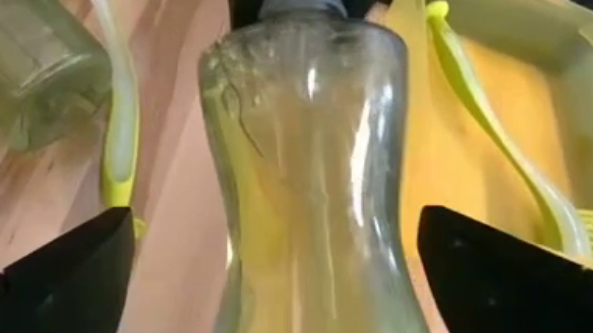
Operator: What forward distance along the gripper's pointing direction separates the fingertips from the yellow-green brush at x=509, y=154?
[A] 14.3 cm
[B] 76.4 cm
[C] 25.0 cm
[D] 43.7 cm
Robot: C
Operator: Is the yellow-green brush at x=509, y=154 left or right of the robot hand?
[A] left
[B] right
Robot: B
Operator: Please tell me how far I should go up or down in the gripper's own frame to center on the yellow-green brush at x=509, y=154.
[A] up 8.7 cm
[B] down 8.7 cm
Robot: B
